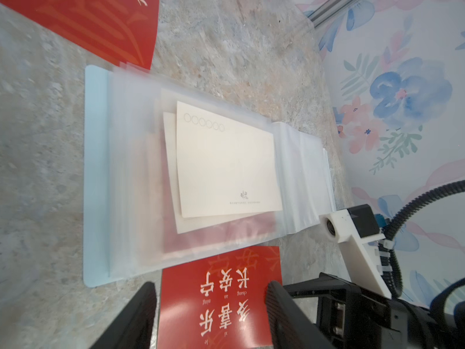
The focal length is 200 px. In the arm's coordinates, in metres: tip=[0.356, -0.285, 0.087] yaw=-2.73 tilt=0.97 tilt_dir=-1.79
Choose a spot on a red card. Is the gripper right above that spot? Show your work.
Red card: at (112, 27)
Where the gripper would land: (155, 270)
Offset right in the picture: about -0.050 m
Offset up in the picture: about 0.173 m
Picture right, in the arm's axes = (cos(yaw), sin(yaw)) = (cos(-2.73), sin(-2.73)) = (-0.916, -0.400)
Picture up, in the arm's axes = (-sin(yaw), cos(yaw)) = (0.400, -0.916)
Move = offset right * picture right + offset up * picture up = -0.050 * (-0.916, -0.400) + 0.173 * (0.400, -0.916) = (0.115, -0.138) m
New position = tip + move = (0.356, -0.285) + (0.115, -0.138) = (0.471, -0.423) m
Length of the move = sqrt(0.115^2 + (-0.138)^2) = 0.180 m
Lined up (within 0.02 m)? 0.180 >= 0.02, so no
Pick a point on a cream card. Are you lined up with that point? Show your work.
Cream card: at (226, 172)
Where the gripper would land: (155, 270)
Offset right in the picture: about 0.061 m
Offset up in the picture: about 0.078 m
Picture right, in the arm's axes = (cos(yaw), sin(yaw)) = (cos(-2.73), sin(-2.73)) = (-0.916, -0.400)
Picture up, in the arm's axes = (-sin(yaw), cos(yaw)) = (0.400, -0.916)
Move = offset right * picture right + offset up * picture up = 0.061 * (-0.916, -0.400) + 0.078 * (0.400, -0.916) = (-0.025, -0.096) m
New position = tip + move = (0.356, -0.285) + (-0.025, -0.096) = (0.331, -0.381) m
Length of the move = sqrt((-0.025)^2 + (-0.096)^2) = 0.099 m
Lined up (within 0.02 m)? 0.099 >= 0.02, so no
